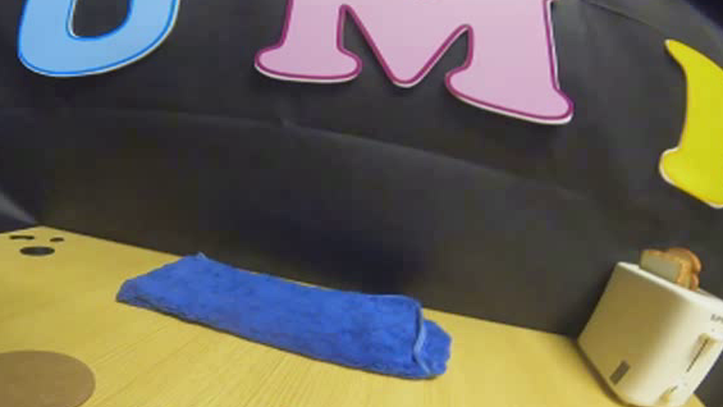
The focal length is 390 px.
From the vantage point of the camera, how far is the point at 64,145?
458mm

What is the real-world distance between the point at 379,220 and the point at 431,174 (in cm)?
9.4

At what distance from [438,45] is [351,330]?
1.275 ft

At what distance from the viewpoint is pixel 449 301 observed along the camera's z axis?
1.651ft

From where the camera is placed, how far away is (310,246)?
491 millimetres

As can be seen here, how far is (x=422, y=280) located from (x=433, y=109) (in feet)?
0.80

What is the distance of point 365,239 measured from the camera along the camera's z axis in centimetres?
48.5

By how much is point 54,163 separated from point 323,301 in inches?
18.78

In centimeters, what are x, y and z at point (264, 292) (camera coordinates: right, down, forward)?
(-11.2, 11.7, 42.7)

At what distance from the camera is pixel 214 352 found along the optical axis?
0.28 metres

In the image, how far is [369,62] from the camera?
1.402ft

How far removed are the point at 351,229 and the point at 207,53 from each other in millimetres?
308

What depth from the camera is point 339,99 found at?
440 mm

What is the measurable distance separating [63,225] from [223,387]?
1.605 ft

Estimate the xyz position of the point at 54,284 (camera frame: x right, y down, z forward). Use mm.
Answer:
(-323, 86, 309)

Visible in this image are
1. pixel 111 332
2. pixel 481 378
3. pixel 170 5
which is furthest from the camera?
pixel 170 5

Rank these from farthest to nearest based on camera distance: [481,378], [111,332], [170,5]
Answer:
[170,5]
[481,378]
[111,332]

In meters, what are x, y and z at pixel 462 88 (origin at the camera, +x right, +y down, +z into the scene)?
(0.136, -0.162, 0.431)

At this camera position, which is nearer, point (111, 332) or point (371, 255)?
point (111, 332)

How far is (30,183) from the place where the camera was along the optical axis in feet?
1.54

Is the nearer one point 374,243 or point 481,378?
point 481,378

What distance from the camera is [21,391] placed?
141mm
